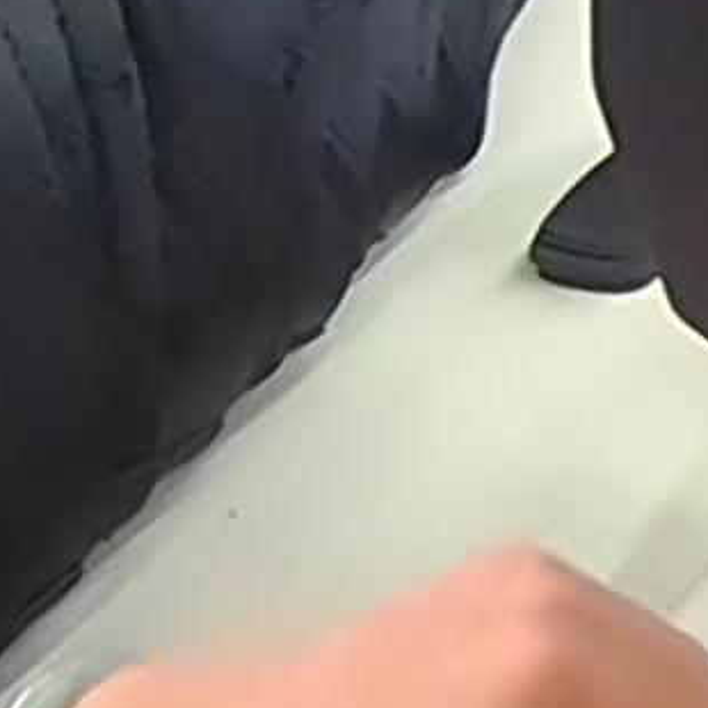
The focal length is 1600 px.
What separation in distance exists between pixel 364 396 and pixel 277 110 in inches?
4.94

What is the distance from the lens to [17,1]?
0.402 meters

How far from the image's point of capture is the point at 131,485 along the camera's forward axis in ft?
1.476

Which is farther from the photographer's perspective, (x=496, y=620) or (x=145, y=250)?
(x=145, y=250)

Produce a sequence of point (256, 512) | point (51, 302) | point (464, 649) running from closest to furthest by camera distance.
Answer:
point (464, 649)
point (51, 302)
point (256, 512)

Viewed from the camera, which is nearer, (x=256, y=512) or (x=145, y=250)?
(x=145, y=250)

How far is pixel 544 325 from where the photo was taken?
1.822ft

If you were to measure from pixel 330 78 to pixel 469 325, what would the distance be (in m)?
0.125

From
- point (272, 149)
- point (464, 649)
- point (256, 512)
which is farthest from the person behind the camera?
point (256, 512)

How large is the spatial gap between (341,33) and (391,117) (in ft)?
0.125

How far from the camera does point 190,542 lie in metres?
0.504

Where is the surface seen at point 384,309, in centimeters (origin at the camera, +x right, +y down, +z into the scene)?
(1.1, -1.6, 56.0)

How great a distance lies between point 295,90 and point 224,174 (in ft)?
0.117

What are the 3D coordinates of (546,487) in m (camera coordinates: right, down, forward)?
(0.061, 0.042, 0.516)

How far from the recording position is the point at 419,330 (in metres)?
0.555

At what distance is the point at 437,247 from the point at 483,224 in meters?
0.018

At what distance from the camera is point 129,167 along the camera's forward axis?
41.2cm

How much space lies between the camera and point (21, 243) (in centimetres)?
38.6

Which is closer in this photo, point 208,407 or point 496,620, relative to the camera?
point 496,620

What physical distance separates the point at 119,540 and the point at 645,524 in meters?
0.164

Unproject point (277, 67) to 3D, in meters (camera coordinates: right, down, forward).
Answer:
(-0.021, -0.080, 0.444)

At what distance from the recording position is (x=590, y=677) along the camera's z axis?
0.236 metres

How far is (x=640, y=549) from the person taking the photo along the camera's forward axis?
50.3 cm
